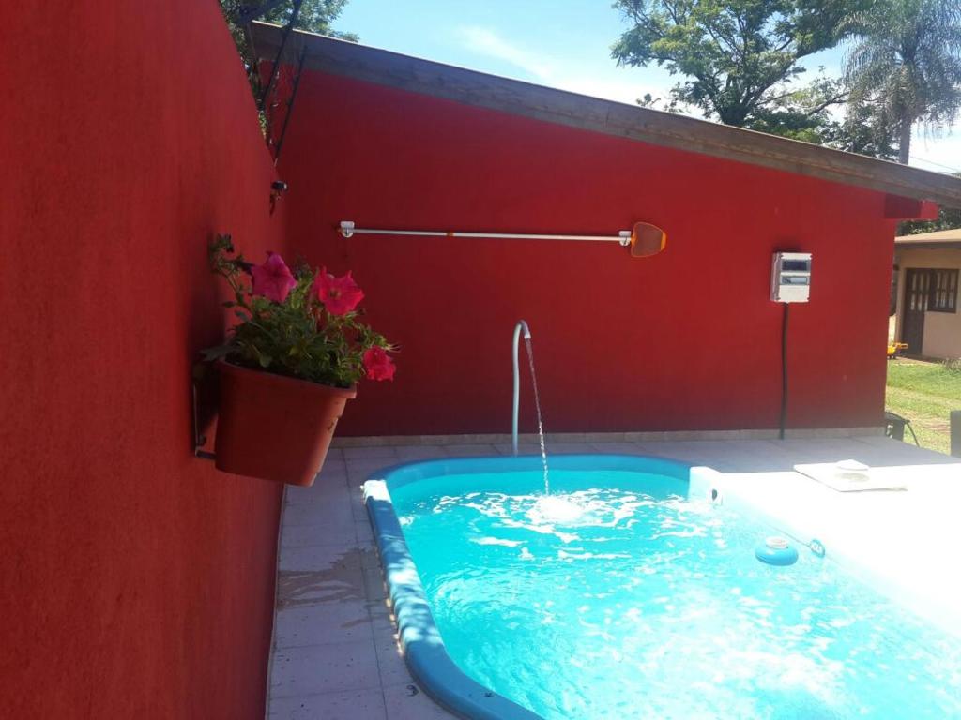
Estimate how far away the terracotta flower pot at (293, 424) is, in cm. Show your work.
Endpoints: (217, 365), (355, 394)
True size: about 27.2 cm
Size in pixels = sqrt((355 - 217)^2 + (394 - 365)^2) = 141 px
Focal length: about 810 px
Distance from the camera = focal length * true size / size in pixels = 810 * 27.2 / 141 = 156.3 cm
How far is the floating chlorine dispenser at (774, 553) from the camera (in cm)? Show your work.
Endpoints: (755, 552), (798, 552)
True size: about 24.6 cm
Size in pixels = 798 - 755 = 43 px
Distance from the camera = focal length * true size / size in pixels = 810 * 24.6 / 43 = 463.4 cm
